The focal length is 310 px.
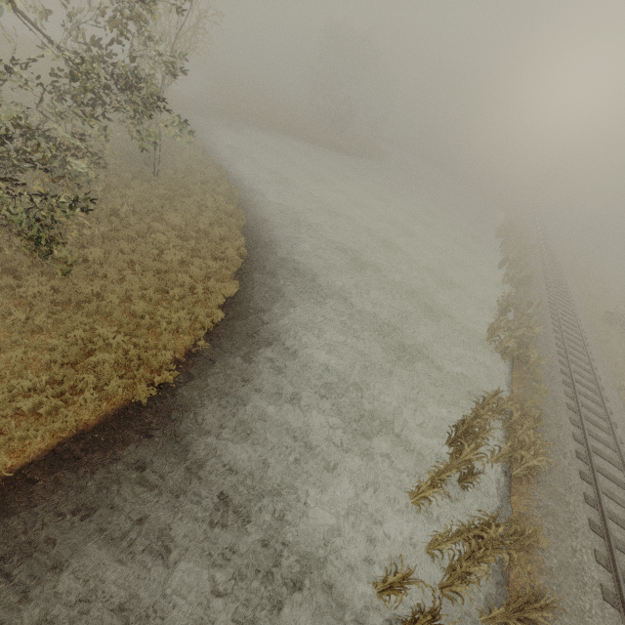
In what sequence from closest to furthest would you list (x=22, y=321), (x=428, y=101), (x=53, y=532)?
(x=53, y=532) → (x=22, y=321) → (x=428, y=101)

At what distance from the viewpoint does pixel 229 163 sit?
24422 millimetres

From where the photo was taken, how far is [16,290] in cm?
950

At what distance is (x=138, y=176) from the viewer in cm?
1716

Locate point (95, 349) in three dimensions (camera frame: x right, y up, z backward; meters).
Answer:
(-6.43, -1.08, -9.24)

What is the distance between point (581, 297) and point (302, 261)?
28826 millimetres

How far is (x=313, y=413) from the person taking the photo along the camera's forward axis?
1044 cm

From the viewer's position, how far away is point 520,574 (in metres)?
8.55

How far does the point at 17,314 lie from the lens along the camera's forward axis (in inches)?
339

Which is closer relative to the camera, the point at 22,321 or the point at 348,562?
the point at 348,562

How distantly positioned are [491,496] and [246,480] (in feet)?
27.1

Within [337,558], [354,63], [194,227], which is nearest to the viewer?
[337,558]

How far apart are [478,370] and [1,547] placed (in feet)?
56.9

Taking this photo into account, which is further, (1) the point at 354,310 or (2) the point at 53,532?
(1) the point at 354,310

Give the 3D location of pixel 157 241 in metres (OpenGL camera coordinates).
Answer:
(-6.63, 3.03, -13.38)

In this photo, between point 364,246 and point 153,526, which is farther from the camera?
point 364,246

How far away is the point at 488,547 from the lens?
816 centimetres
